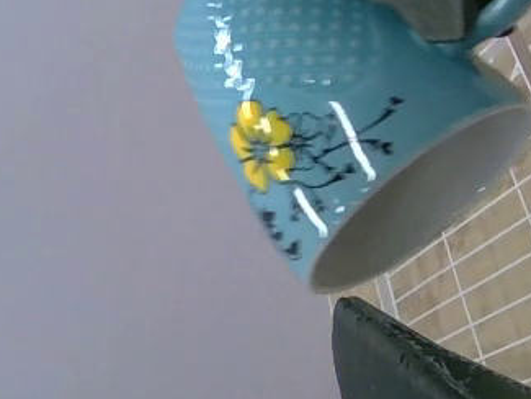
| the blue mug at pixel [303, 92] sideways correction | 1.6 in to the right |
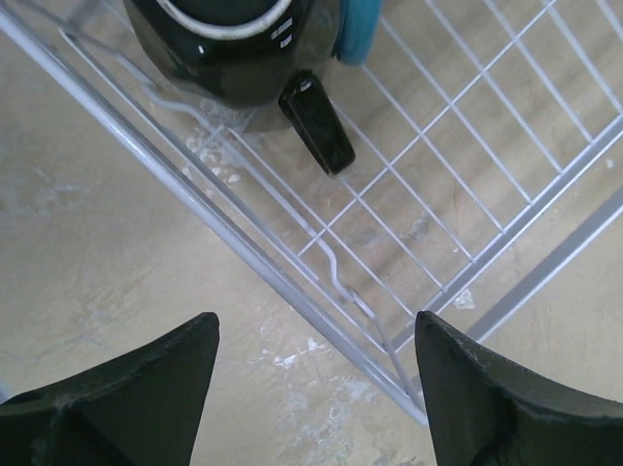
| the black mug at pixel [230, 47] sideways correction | 1.0 in to the left |
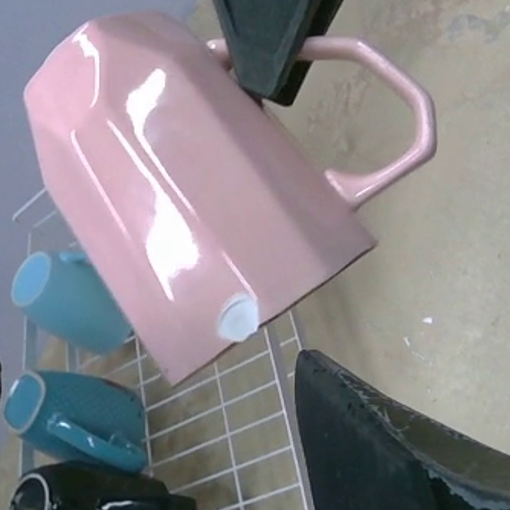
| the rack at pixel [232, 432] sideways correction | 2.2 in to the right |
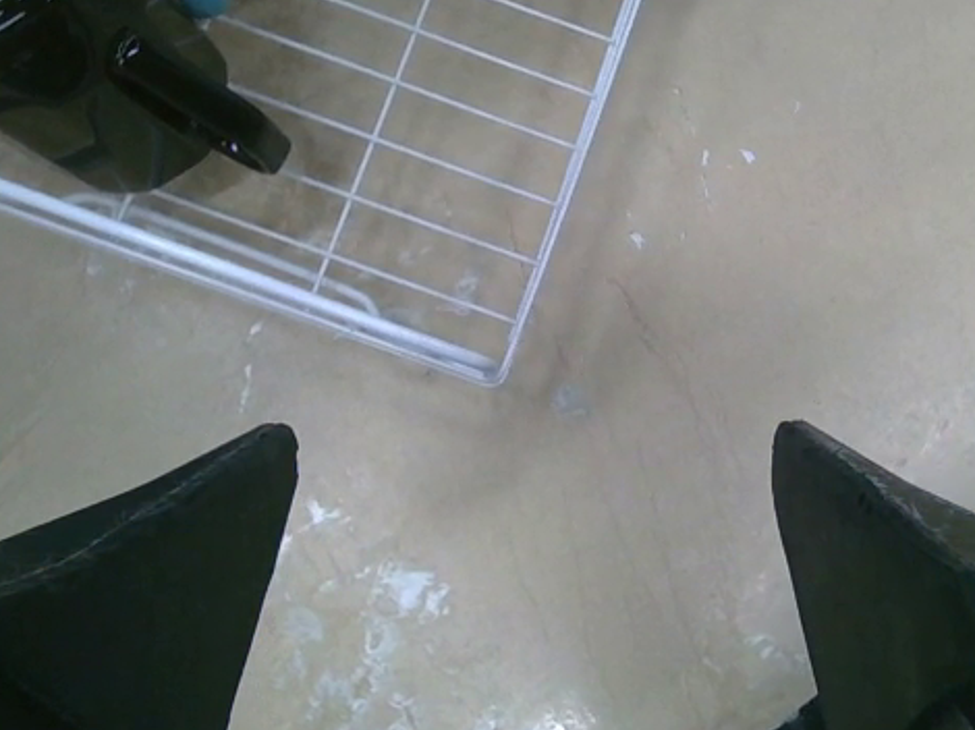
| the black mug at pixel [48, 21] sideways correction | 5.7 in to the left |
